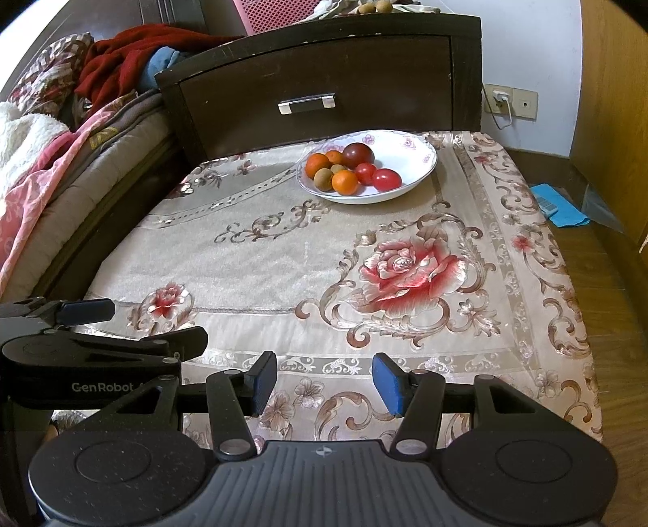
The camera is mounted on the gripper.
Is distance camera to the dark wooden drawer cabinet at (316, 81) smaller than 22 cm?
no
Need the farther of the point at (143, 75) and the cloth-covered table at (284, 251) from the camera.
the point at (143, 75)
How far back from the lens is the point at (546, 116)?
approx. 61 cm
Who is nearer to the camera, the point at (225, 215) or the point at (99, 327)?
the point at (99, 327)
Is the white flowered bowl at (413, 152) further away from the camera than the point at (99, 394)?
yes
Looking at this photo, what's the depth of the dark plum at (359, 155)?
approx. 36 cm
